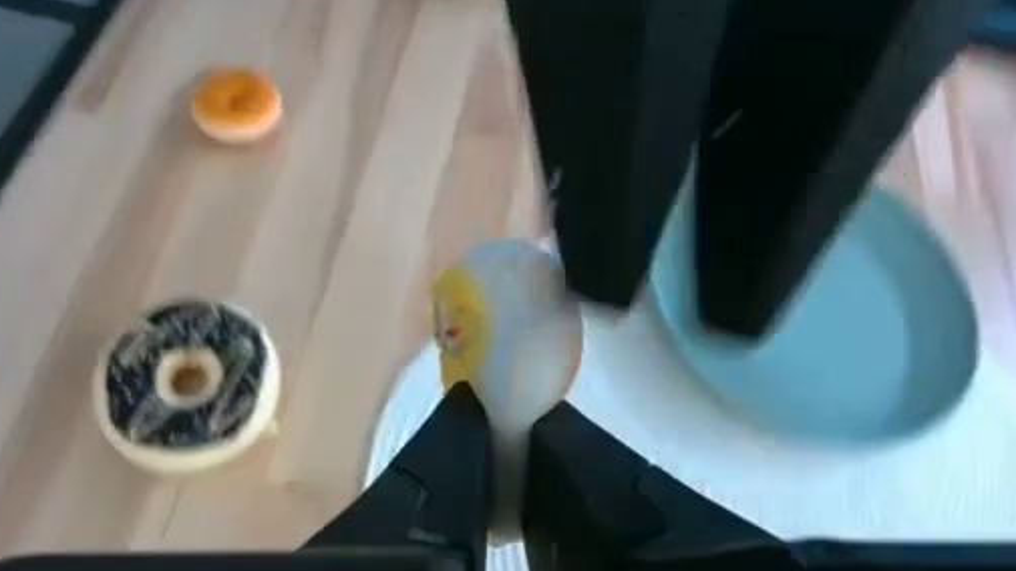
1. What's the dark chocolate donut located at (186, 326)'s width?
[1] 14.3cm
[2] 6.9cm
2
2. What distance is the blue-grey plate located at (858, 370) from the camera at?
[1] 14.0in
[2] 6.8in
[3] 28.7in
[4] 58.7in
1
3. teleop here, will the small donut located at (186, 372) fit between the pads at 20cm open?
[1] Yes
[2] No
1
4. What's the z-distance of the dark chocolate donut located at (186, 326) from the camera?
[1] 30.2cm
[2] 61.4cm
1
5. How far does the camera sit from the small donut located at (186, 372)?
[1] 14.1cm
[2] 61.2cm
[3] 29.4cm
3
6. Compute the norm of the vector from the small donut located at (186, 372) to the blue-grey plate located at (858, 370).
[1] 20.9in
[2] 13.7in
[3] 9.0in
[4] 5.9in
2
